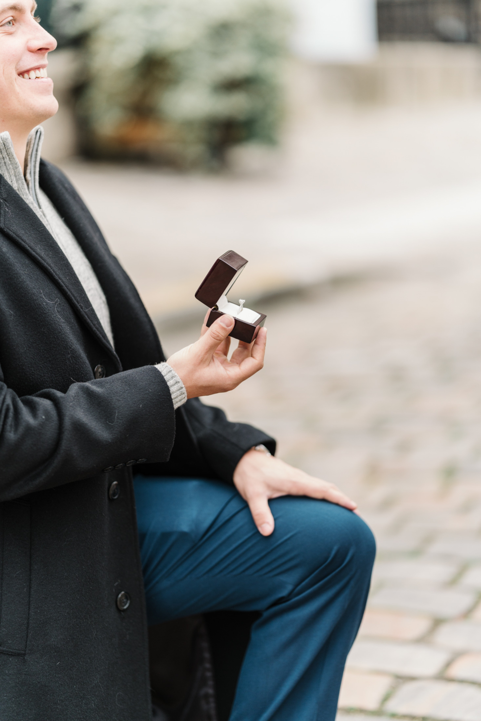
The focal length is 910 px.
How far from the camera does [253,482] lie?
71.4 inches

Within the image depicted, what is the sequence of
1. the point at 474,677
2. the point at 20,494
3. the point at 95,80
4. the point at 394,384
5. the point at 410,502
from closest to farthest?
the point at 20,494 < the point at 474,677 < the point at 410,502 < the point at 394,384 < the point at 95,80

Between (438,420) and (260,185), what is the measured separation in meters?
8.13

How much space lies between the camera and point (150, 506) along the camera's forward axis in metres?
1.86

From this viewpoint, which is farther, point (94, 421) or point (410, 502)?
point (410, 502)

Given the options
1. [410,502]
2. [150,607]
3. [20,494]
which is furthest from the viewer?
[410,502]

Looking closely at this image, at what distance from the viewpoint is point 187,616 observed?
1943 millimetres

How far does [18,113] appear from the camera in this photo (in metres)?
1.60

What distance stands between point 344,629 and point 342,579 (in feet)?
0.37

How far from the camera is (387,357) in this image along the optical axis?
5.64 m

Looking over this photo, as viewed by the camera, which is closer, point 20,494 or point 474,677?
point 20,494

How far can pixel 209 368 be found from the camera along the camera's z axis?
1.57 m

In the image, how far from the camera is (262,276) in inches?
302

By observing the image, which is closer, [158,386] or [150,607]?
[158,386]

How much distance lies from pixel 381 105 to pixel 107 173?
7774 mm

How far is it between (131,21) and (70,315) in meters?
11.1

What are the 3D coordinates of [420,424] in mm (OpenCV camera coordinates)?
(881, 314, 4434)

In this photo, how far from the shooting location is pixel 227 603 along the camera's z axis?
5.93 ft

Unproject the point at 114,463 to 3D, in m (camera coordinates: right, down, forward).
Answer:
(-0.21, 0.17, 1.50)

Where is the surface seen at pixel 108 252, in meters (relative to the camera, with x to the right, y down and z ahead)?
(-0.28, -0.23, 1.94)

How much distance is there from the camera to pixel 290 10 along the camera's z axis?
40.5 ft

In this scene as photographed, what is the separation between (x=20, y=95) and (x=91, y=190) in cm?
986

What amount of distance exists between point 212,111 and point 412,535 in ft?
31.6
